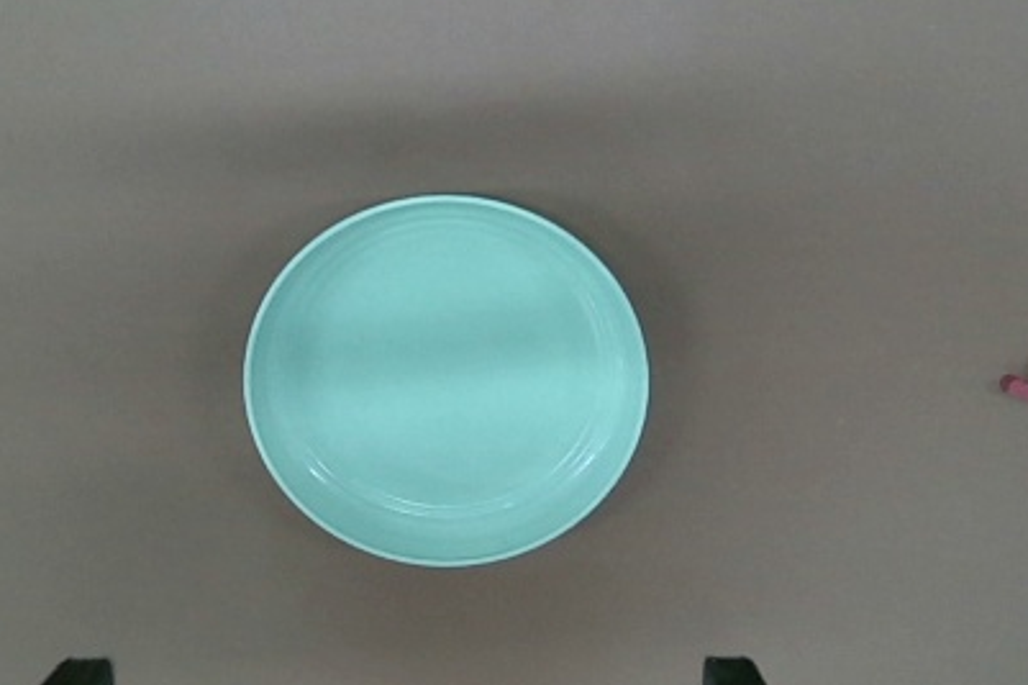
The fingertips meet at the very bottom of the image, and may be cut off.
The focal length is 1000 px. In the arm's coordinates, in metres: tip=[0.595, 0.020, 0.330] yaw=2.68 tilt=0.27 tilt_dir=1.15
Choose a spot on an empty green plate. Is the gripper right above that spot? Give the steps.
Empty green plate: at (449, 378)
Going straight down, the gripper lands at: (441, 196)
Error right in the image: about 0.001 m
Error up in the image: about -0.097 m
Image right, in the arm's axes = (cos(yaw), sin(yaw)) = (cos(2.68), sin(2.68)) = (-0.895, 0.445)
Image up, in the arm's axes = (-sin(yaw), cos(yaw)) = (-0.445, -0.895)
Move = error right * image right + error up * image up = 0.001 * (-0.895, 0.445) + (-0.097) * (-0.445, -0.895) = (0.042, 0.087) m
New position = tip + move = (0.595, 0.020) + (0.042, 0.087) = (0.637, 0.107) m
Length of the move = sqrt(0.042^2 + 0.087^2) = 0.097 m
Lined up (within 0.02 m)? 0.097 >= 0.02, so no
